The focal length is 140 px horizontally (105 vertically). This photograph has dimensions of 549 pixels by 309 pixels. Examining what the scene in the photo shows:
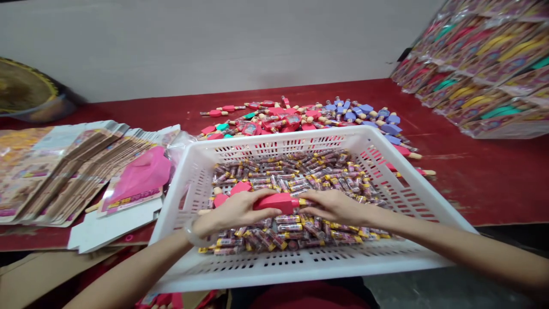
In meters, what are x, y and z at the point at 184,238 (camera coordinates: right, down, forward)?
(-0.135, 0.174, 0.213)

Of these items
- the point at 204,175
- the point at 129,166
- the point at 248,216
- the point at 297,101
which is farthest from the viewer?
the point at 297,101

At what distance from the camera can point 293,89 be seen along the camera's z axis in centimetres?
104.3

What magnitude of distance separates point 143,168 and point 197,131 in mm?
323

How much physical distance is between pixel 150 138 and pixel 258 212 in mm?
803

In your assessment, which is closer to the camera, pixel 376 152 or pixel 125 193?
pixel 376 152

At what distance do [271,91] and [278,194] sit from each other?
3.601 ft

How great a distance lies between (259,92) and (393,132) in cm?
91.4

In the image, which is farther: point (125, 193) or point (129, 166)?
point (129, 166)

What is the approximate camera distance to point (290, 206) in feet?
0.85

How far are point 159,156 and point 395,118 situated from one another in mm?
1097

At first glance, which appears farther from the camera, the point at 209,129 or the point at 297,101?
the point at 297,101

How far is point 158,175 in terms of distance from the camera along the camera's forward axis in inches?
20.47

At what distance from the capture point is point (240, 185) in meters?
0.48

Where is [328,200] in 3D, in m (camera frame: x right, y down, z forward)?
(0.105, 0.109, 0.244)

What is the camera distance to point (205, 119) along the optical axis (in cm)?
80.7

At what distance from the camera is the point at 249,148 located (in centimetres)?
48.7

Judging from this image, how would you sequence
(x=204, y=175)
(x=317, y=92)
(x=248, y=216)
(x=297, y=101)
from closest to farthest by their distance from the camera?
(x=248, y=216) → (x=204, y=175) → (x=297, y=101) → (x=317, y=92)

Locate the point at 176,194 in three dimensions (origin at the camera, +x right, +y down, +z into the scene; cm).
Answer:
(-23.4, 13.0, 33.6)

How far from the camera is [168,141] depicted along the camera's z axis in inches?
26.84

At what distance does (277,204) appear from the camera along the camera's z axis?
0.854 ft

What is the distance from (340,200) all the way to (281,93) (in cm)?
103.6

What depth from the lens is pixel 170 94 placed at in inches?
54.87
